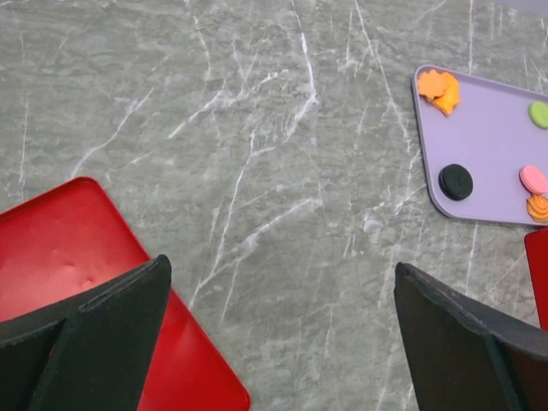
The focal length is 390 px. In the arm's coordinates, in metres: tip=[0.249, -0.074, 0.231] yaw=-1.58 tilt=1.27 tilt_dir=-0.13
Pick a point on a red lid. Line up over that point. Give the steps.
Red lid: pixel (58, 260)
Going straight down, the gripper lands at: (201, 327)
Offset right in the picture ≈ -0.119 m
Offset up in the picture ≈ 0.046 m
Picture right, in the arm's axes = (cos(yaw), sin(yaw)) = (cos(-1.58), sin(-1.58)) = (-0.009, -1.000)
Picture up, in the arm's axes = (-sin(yaw), cos(yaw)) = (1.000, -0.009)
Move = offset right × picture right + offset up × picture up = -0.119 × (-0.009, -1.000) + 0.046 × (1.000, -0.009) = (0.047, 0.119) m
Target = tip + move = (0.249, -0.074) + (0.047, 0.119) = (0.296, 0.045) m
Length of the move = √(0.047² + 0.119²) = 0.128 m
Lined up before moving (within 0.02 m)? 0.128 ≥ 0.02, so no
